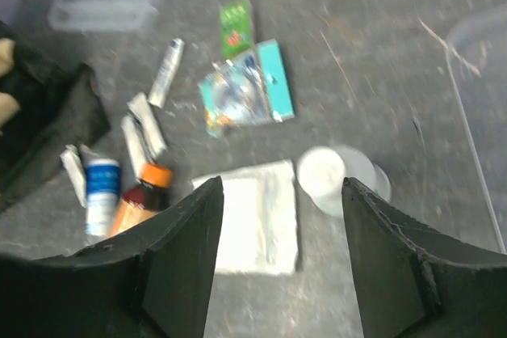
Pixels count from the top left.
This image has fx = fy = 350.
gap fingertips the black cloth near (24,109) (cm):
44
